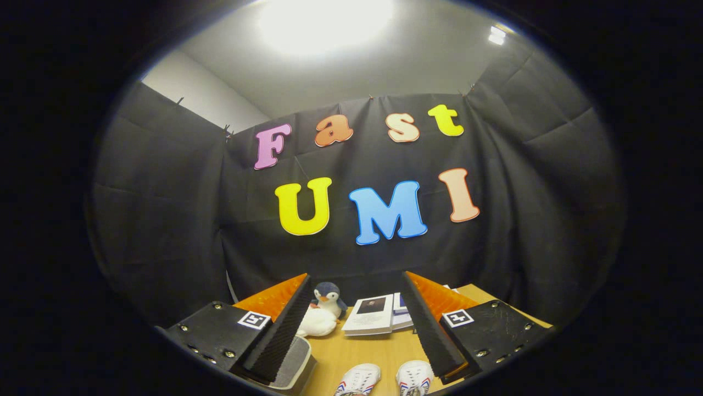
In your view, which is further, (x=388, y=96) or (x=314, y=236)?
(x=388, y=96)

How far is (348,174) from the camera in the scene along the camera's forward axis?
3.181 ft

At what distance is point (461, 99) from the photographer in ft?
3.174

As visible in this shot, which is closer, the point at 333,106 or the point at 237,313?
the point at 237,313

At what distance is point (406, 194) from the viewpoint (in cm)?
89.9

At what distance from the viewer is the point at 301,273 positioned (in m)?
0.892

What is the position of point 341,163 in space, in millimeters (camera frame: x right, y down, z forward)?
(-82, -267, 989)

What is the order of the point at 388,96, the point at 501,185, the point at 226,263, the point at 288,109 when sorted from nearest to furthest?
the point at 501,185 < the point at 226,263 < the point at 388,96 < the point at 288,109

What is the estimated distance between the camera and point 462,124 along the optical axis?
36.36 inches

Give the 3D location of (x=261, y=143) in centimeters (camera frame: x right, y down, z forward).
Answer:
(-67.0, -49.7, 107.3)

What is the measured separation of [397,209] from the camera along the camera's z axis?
0.893 metres

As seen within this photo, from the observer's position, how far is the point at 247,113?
2.069 metres

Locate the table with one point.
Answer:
(362, 352)

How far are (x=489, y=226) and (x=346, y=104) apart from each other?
1.273 meters

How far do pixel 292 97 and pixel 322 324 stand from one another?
3.173 metres

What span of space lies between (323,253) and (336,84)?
8.585 feet

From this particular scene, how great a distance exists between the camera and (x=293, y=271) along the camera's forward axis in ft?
2.934

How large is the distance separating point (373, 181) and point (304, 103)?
8.259 feet
